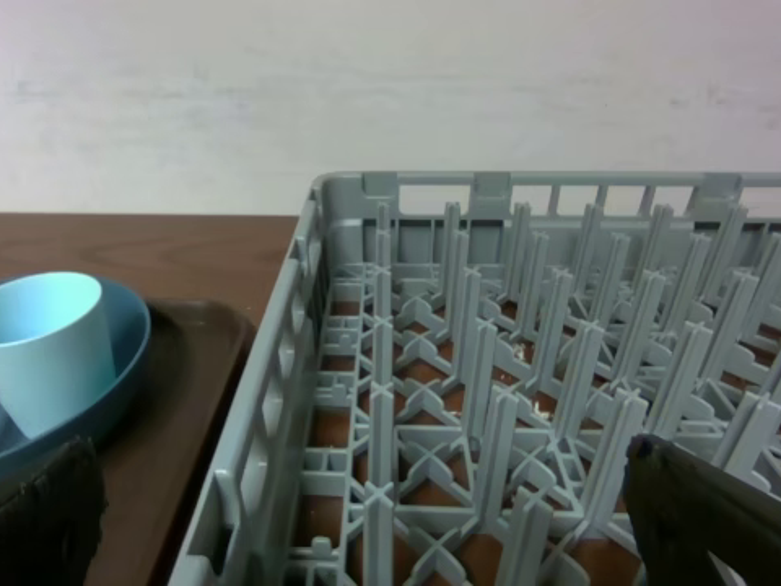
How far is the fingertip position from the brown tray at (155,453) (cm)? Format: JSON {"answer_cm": 26.2}
